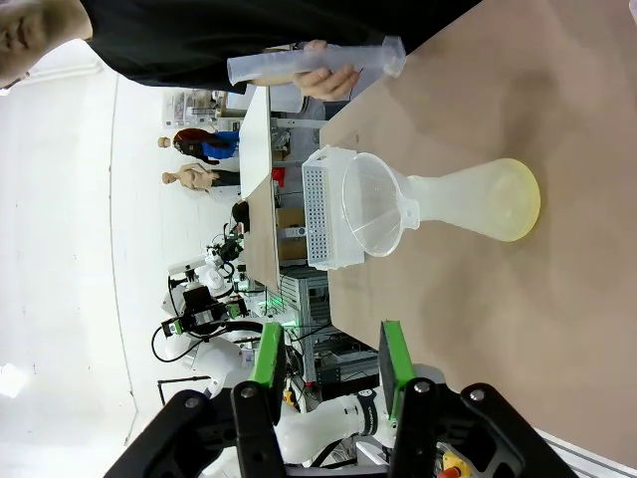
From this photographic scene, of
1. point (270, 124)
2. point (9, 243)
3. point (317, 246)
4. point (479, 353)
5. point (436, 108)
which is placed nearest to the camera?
point (479, 353)

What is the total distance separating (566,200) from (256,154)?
1958 millimetres

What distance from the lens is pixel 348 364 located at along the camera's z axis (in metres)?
2.003

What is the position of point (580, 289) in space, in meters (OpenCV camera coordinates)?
(0.289, 0.048, 0.324)

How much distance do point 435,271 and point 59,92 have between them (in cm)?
528.5

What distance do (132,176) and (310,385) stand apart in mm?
3595

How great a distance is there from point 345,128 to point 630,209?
27.94 inches

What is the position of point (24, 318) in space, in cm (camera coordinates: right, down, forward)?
(-366.2, 89.6, 334.1)

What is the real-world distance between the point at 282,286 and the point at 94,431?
12.263 feet

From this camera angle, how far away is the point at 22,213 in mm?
3418

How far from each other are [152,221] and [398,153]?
4.204 meters

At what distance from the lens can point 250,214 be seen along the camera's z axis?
8.073 feet

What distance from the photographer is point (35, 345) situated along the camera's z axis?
3.378 m

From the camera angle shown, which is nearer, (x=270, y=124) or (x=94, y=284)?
(x=270, y=124)

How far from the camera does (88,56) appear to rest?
12.282 feet

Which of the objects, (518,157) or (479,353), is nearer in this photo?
(518,157)

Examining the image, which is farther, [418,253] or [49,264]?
[49,264]

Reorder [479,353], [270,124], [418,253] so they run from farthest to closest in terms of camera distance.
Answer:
[270,124] > [418,253] > [479,353]

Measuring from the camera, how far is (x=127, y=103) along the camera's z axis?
4131 millimetres

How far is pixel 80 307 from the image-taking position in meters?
3.717

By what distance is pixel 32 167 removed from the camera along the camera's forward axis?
3.501 m

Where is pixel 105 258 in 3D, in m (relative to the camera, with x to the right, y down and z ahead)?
(-2.639, 0.154, 3.909)

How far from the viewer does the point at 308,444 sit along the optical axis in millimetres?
759
